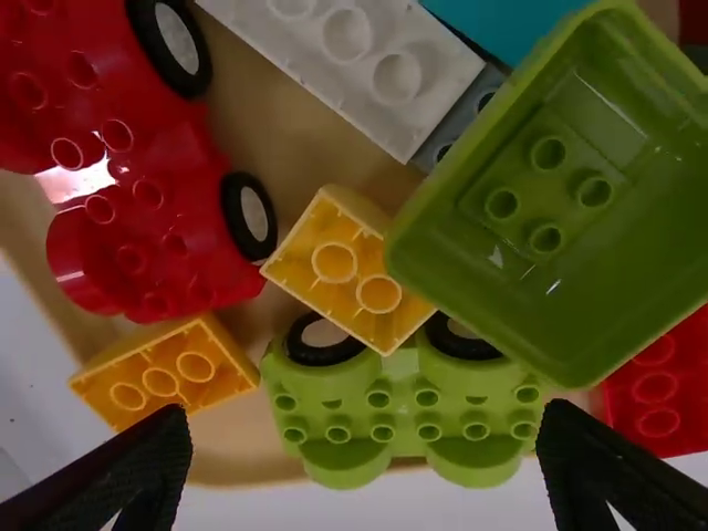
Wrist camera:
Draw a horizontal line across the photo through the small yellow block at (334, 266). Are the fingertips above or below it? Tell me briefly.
The fingertips appear below the small yellow block at (334, 266) in the photo.

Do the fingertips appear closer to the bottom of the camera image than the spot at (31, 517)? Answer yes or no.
No.

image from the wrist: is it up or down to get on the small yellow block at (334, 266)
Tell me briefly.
In the picture, up.

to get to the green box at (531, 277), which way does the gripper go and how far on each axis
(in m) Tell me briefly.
0.04 meters right, 0.02 meters up and 0.03 meters forward, gripper frame.

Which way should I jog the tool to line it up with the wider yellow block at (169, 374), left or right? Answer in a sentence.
For the wider yellow block at (169, 374), it's left.

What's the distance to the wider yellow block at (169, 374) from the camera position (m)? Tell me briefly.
Somewhere near 0.15 meters.

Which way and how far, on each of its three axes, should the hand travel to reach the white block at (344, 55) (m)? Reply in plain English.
0.01 meters left, 0.07 meters up and 0.05 meters forward, relative to the hand.

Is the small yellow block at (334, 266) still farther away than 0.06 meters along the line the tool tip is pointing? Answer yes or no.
No

